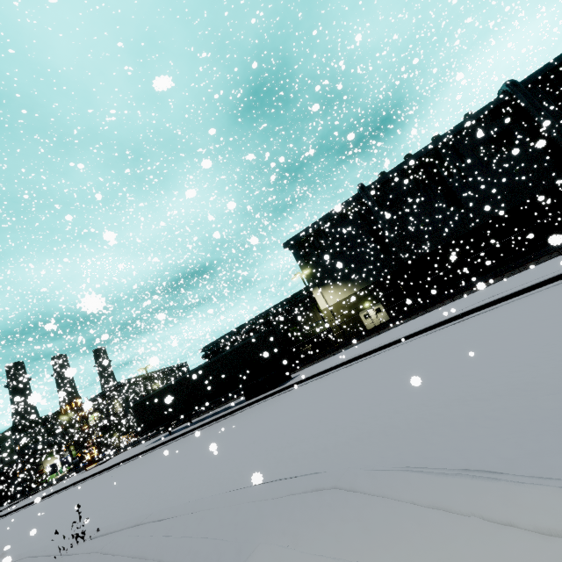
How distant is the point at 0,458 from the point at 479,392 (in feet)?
338

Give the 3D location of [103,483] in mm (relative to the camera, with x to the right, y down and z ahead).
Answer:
(-9873, 11238, 15602)

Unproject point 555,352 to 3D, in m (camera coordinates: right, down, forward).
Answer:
(4.15, 1.08, 4.25)

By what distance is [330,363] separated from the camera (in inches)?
650

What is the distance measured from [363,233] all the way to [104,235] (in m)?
34.6

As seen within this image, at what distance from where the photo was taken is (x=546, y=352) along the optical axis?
443cm

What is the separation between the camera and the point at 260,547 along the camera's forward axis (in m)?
2.54

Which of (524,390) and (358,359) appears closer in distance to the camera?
(524,390)

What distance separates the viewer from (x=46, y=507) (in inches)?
673

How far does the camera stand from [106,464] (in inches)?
1022

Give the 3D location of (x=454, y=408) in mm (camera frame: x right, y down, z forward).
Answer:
(2490, 1835, 4035)

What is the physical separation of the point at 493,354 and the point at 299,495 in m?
4.70

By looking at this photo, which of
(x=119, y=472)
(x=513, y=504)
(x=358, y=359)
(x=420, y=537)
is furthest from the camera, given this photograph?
(x=119, y=472)

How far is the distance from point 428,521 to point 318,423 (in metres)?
5.01

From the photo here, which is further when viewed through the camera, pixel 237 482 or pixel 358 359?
pixel 358 359

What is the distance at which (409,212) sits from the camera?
3353 centimetres

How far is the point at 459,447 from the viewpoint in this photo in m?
3.09

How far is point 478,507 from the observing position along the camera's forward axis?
1836 mm

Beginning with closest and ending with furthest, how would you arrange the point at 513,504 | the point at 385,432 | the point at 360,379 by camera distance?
the point at 513,504, the point at 385,432, the point at 360,379

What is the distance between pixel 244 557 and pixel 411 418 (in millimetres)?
3040

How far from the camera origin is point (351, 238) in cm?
3644

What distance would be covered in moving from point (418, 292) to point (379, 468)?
30241mm

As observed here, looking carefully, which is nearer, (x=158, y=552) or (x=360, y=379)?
(x=158, y=552)
